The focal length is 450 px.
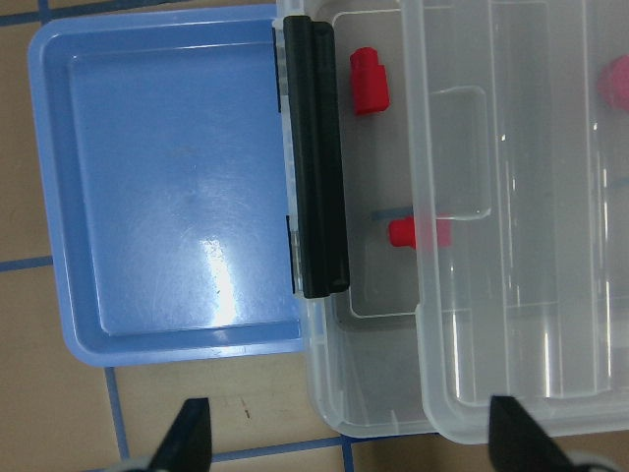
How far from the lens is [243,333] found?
1.515 feet

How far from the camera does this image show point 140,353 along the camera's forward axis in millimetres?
446

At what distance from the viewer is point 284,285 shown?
0.470m

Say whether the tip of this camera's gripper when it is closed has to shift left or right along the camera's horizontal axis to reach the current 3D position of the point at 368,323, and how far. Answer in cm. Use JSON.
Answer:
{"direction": "right", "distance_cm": 4.0}

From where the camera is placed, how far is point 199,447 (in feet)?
0.429

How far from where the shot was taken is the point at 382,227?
468mm

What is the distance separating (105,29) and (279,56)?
8.96 inches

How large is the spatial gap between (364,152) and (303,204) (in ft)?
0.609

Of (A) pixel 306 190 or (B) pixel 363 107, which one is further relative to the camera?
(B) pixel 363 107

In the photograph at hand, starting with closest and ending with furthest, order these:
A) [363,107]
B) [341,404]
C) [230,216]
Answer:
[341,404], [363,107], [230,216]

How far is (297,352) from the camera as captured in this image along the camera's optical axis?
1.566 feet

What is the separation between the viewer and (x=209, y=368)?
47.6 cm

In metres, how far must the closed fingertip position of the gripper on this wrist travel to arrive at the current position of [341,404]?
0.170

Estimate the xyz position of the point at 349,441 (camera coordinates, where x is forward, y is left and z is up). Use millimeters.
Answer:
(489, -33, -221)

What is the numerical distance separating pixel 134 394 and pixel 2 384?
0.138 meters

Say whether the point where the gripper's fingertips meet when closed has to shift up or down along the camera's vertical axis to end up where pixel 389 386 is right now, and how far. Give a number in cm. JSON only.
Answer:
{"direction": "down", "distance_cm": 6.2}

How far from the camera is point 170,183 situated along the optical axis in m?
0.457

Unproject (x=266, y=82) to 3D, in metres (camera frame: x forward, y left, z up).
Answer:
(0.450, 0.051, 0.152)

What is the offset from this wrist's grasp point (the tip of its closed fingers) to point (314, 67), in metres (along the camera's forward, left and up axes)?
(0.129, 0.015, 0.166)

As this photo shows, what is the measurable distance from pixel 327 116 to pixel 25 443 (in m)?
0.473

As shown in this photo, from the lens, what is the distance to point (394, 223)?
443 millimetres

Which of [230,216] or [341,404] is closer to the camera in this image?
[341,404]

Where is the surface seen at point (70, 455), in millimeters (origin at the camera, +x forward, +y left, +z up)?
(481, 264, -235)

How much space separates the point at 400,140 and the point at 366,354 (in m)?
0.214

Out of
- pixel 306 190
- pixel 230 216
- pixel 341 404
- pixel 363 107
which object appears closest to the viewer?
pixel 306 190

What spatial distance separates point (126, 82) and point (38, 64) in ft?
0.250

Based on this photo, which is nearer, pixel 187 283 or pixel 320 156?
pixel 320 156
